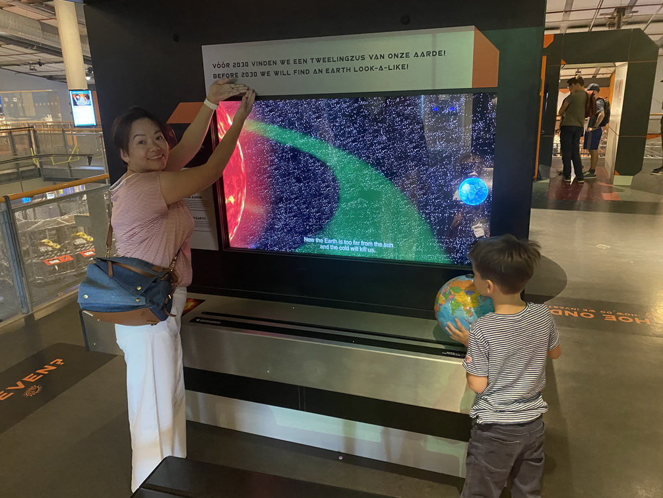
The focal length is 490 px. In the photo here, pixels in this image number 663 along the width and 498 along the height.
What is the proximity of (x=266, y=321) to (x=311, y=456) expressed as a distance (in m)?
0.77

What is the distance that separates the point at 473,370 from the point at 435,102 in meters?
1.42

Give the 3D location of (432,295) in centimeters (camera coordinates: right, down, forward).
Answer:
(59, 27, 286)

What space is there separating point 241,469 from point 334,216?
5.43 ft

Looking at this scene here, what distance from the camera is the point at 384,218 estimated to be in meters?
2.86

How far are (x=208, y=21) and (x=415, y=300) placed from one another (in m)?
2.02

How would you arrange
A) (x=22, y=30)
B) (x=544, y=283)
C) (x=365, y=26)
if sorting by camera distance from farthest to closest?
(x=22, y=30) > (x=544, y=283) > (x=365, y=26)

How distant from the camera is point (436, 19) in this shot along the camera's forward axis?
7.95ft

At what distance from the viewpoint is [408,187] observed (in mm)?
2756

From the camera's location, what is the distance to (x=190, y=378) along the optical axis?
2939 mm

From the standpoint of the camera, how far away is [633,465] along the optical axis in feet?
8.22

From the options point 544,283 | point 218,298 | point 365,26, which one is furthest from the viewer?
point 544,283

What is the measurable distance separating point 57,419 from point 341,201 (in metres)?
2.23

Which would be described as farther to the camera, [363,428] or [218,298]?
[218,298]

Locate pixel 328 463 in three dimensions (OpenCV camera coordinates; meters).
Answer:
(-0.01, 1.13, 2.59)

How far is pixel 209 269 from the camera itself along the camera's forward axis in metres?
3.35

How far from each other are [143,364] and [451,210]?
5.72ft

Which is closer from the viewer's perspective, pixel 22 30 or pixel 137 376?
pixel 137 376

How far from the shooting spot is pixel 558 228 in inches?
279

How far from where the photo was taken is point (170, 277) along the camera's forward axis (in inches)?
87.1

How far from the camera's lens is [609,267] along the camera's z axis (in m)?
5.41

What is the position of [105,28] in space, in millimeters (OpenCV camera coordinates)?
(-1414, -1379, 3073)

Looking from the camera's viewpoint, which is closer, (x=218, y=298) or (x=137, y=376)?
(x=137, y=376)
